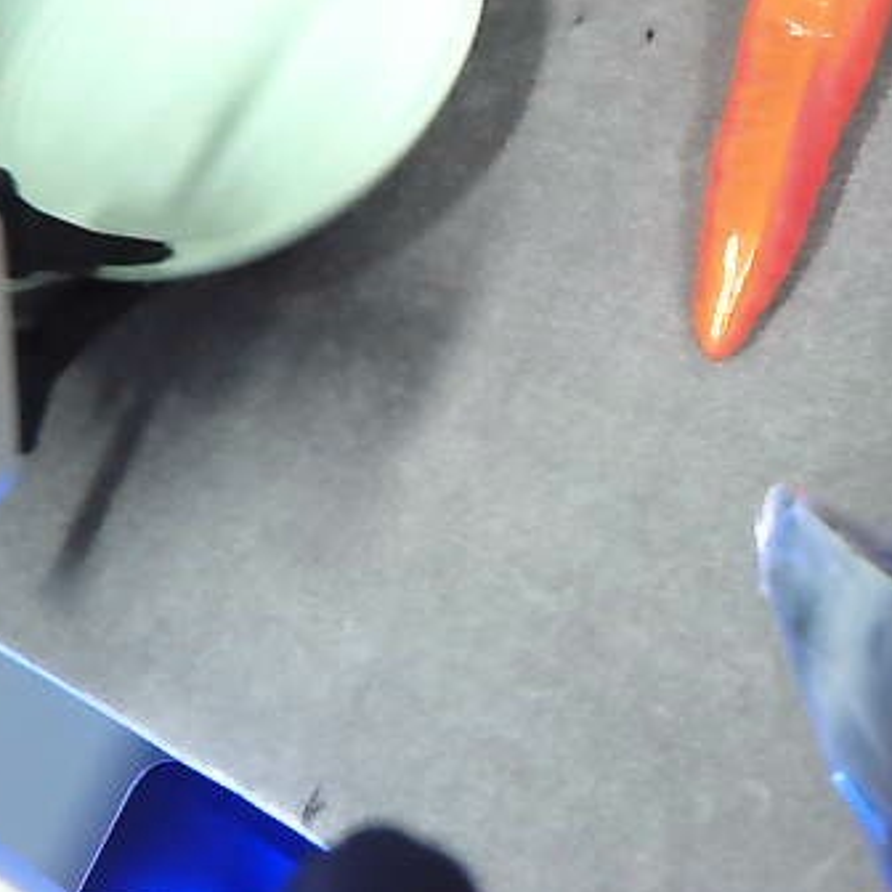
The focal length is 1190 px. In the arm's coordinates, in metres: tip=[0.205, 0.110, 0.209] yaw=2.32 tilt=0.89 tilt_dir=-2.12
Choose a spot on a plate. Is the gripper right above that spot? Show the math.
Plate: at (237, 14)
Going straight down, the gripper lands at: (597, 739)
Offset right in the picture ≈ -0.107 m
Offset up in the picture ≈ 0.247 m
Picture right, in the arm's axes = (cos(yaw), sin(yaw)) = (cos(2.32), sin(2.32)) = (-0.681, 0.732)
Picture up, in the arm's axes = (-sin(yaw), cos(yaw)) = (-0.732, -0.681)
Move = offset right × picture right + offset up × picture up = -0.107 × (-0.681, 0.732) + 0.247 × (-0.732, -0.681) = (-0.108, -0.247) m
Target = tip + move = (0.205, 0.110) + (-0.108, -0.247) = (0.097, -0.137) m
Distance to move = √((-0.108)² + (-0.247)²) = 0.270 m
Lined up (within 0.02 m)? 0.270 ≥ 0.02, so no
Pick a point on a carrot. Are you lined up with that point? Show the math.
Carrot: at (797, 94)
Going straight down, the gripper lands at: (597, 739)
Offset right in the picture ≈ 0.070 m
Offset up in the picture ≈ 0.156 m
Picture right, in the arm's axes = (cos(yaw), sin(yaw)) = (cos(2.32), sin(2.32)) = (-0.681, 0.732)
Picture up, in the arm's axes = (-sin(yaw), cos(yaw)) = (-0.732, -0.681)
Move = offset right × picture right + offset up × picture up = 0.070 × (-0.681, 0.732) + 0.156 × (-0.732, -0.681) = (-0.162, -0.055) m
Target = tip + move = (0.205, 0.110) + (-0.162, -0.055) = (0.043, 0.055) m
Distance to move = √((-0.162)² + (-0.055)²) = 0.171 m
Lined up (within 0.02 m)? 0.171 ≥ 0.02, so no
